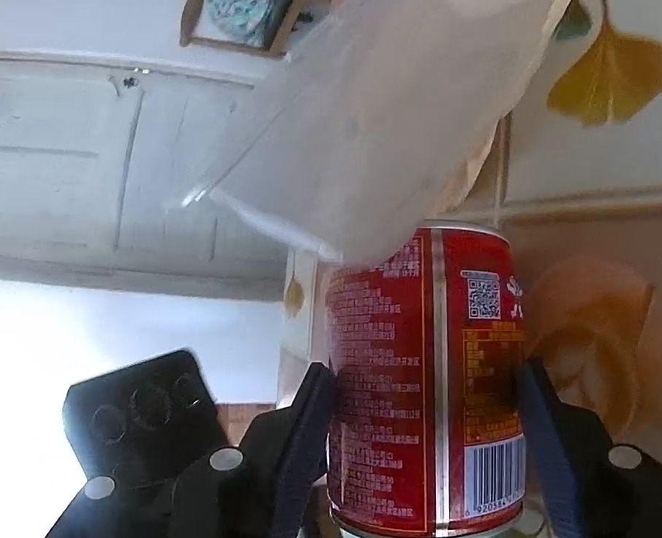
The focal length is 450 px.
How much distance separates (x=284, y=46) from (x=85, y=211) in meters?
1.008

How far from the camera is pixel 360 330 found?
122 millimetres

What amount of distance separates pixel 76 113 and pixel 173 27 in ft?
1.721

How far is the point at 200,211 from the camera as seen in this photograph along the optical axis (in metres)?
1.813

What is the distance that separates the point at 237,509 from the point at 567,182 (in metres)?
0.134

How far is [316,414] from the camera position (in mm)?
107

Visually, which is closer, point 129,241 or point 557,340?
point 557,340

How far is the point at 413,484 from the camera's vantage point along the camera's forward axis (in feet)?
0.352

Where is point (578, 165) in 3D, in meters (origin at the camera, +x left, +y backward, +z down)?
(-0.080, -0.128, -0.034)

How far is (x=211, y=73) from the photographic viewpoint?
67.09 inches

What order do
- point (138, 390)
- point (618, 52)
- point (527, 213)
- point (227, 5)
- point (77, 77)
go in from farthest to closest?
point (77, 77), point (227, 5), point (138, 390), point (527, 213), point (618, 52)

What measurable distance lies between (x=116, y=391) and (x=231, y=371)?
1603 mm

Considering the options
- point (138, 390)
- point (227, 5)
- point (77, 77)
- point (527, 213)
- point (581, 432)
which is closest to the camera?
point (581, 432)

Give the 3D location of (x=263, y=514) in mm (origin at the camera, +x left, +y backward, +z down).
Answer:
(14, -73, 44)

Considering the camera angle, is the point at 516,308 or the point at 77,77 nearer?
the point at 516,308

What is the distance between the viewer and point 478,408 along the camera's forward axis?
0.356 ft

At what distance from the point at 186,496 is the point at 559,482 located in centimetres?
7.0

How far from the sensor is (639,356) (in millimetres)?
101

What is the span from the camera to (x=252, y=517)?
72 mm

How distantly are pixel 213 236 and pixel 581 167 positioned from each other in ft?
5.953

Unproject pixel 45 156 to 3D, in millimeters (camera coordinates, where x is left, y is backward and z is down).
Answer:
(1195, -1537, -439)

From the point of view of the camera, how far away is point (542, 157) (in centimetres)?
14.4

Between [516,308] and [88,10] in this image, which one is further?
[88,10]
